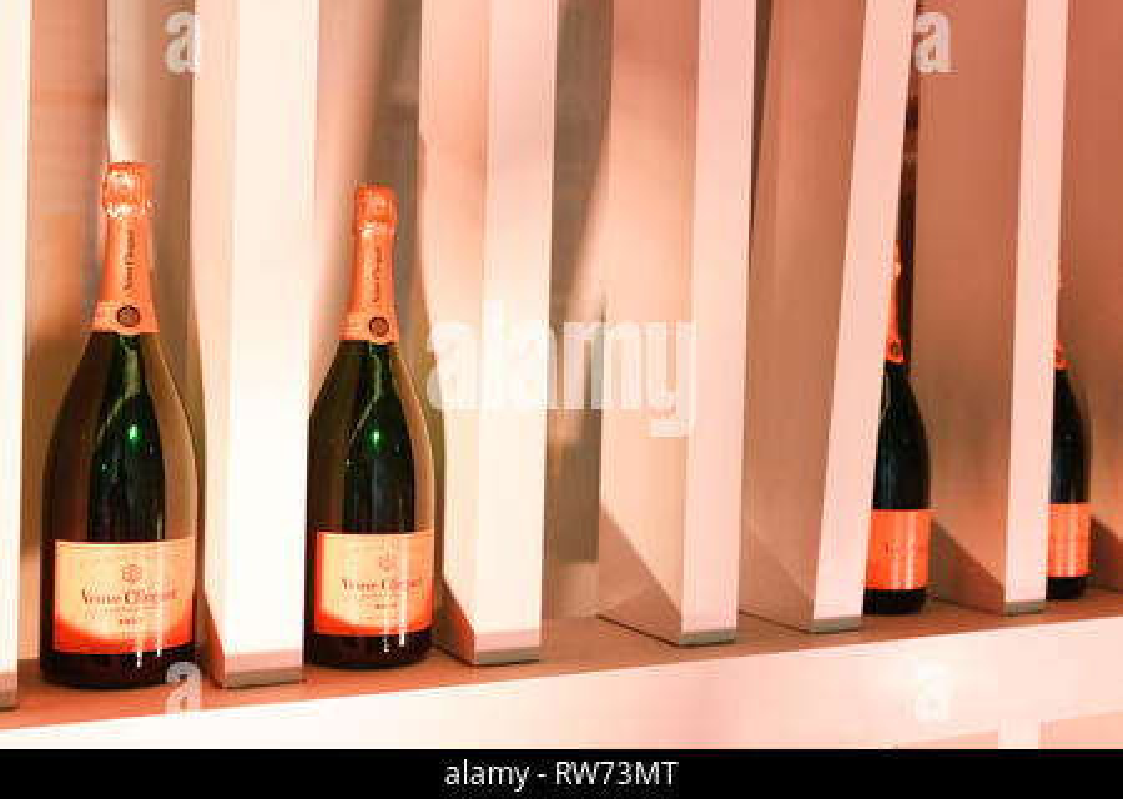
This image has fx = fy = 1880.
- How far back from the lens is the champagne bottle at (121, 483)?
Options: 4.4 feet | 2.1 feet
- 4.4 feet
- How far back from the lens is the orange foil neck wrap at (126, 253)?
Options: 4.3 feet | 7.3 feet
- 4.3 feet
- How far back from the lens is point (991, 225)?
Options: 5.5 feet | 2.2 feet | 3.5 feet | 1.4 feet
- 5.5 feet
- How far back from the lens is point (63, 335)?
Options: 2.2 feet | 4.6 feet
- 4.6 feet
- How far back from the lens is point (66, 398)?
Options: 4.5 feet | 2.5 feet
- 4.5 feet
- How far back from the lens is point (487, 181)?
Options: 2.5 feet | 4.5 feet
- 4.5 feet
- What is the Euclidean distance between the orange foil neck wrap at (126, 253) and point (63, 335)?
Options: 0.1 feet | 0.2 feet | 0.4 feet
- 0.4 feet
